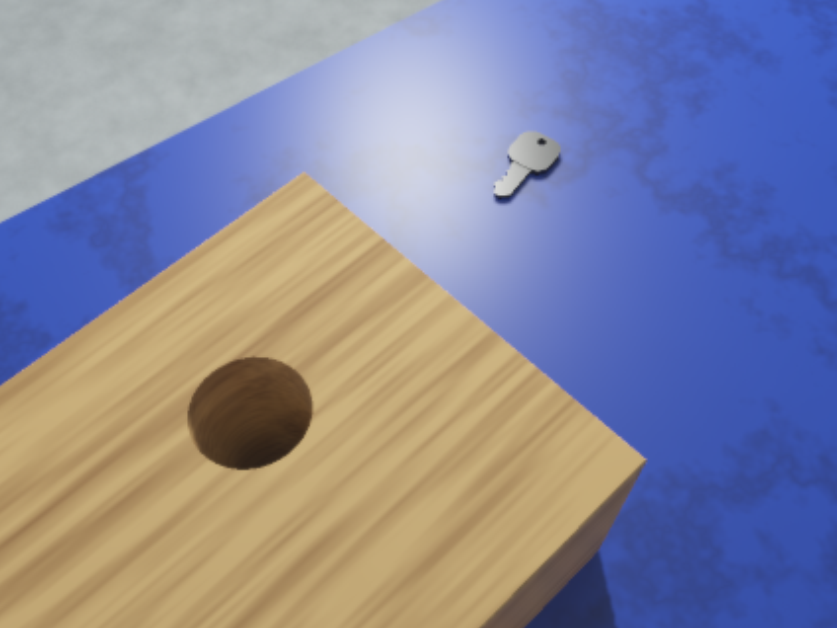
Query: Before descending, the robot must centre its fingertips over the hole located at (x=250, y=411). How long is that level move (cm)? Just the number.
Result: 9
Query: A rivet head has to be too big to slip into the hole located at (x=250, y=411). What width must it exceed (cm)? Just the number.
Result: 3
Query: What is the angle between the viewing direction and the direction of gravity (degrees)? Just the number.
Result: 33
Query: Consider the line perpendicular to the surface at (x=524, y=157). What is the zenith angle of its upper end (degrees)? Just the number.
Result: 2
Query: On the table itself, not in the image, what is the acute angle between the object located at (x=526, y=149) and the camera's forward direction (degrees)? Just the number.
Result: 38
